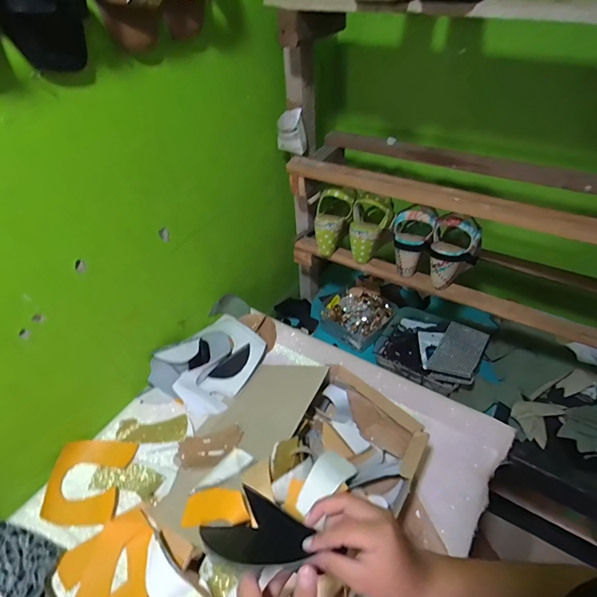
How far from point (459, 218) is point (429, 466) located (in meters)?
0.430

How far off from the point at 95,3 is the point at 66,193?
0.225 metres

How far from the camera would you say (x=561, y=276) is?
82.0cm

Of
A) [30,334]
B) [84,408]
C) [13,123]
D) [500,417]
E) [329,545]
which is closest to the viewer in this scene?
[329,545]

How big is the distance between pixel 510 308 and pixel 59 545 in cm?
83.4

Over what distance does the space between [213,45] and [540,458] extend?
3.172ft

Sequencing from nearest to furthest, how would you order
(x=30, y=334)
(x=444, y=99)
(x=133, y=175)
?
1. (x=30, y=334)
2. (x=133, y=175)
3. (x=444, y=99)

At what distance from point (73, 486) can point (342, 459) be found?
442 millimetres

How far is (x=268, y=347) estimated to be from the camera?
2.703 feet

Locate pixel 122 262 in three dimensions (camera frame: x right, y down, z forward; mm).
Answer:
(-281, -58, 608)

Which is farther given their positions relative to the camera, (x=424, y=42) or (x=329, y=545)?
(x=424, y=42)

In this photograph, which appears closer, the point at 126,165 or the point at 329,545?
the point at 329,545

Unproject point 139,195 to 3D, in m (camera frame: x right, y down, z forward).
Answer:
(-0.255, -0.165, 0.612)

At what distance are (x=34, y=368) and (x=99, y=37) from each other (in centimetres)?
45.6

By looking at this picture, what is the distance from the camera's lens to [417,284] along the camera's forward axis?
0.797 meters

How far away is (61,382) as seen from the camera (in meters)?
0.620

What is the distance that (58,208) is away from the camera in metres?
0.502

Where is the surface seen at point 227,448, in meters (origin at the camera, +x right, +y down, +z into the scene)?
(-0.115, 0.244, 0.618)

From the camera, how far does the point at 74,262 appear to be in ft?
1.781

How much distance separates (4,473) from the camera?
59.2cm

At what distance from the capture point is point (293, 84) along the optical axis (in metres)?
0.760

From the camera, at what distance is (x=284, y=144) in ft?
2.616

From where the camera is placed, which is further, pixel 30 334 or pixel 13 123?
pixel 30 334
